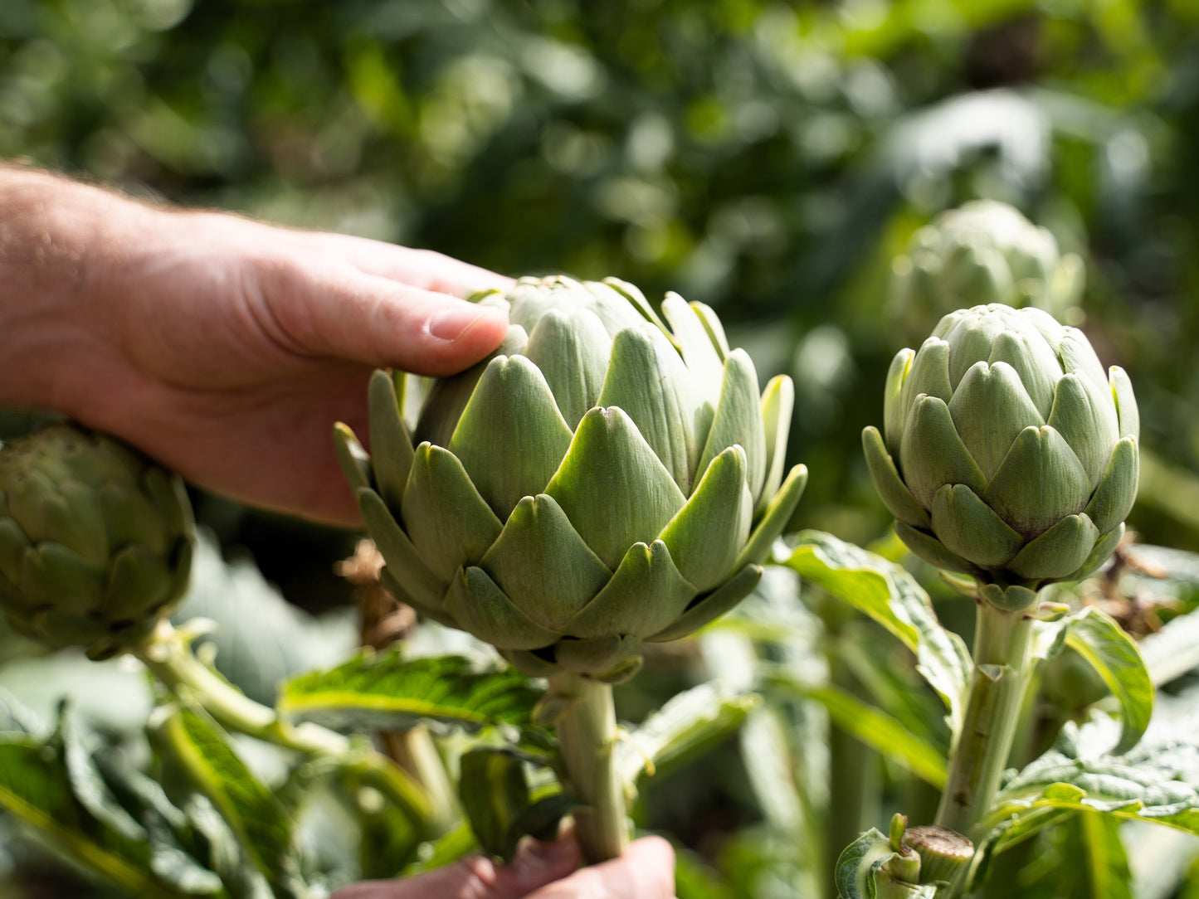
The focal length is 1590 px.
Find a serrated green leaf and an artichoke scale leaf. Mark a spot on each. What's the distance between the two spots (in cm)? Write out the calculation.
Serrated green leaf: at (410, 693), depth ≈ 48.6 cm
Artichoke scale leaf: at (655, 398), depth ≈ 40.3 cm
Gap in the image plane ≈ 11.3 cm
Depth gap = 48.6 − 40.3 = 8.3 cm
Total distance = √(gap in the image plane² + depth gap²) = √(11.3² + 8.3²) = 14.0 cm
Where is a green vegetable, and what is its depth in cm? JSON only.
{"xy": [581, 478], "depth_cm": 39.2}
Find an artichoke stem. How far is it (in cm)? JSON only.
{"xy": [270, 724], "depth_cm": 51.1}
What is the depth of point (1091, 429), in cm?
37.8
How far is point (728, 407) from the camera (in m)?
0.41
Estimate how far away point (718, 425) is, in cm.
40.7
